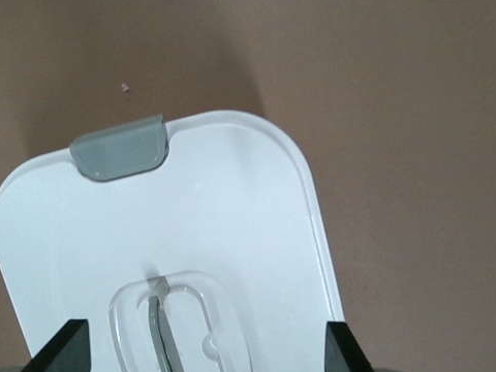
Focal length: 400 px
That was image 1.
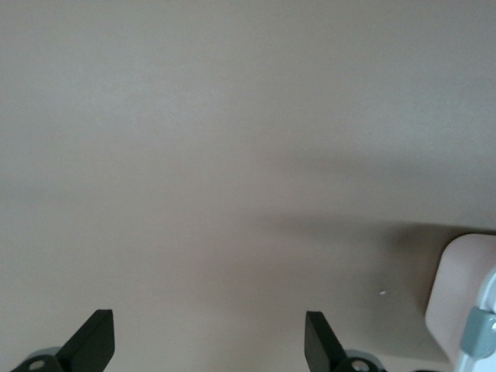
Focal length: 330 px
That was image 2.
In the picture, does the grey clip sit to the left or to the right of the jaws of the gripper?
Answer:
right
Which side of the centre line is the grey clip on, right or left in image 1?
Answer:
left
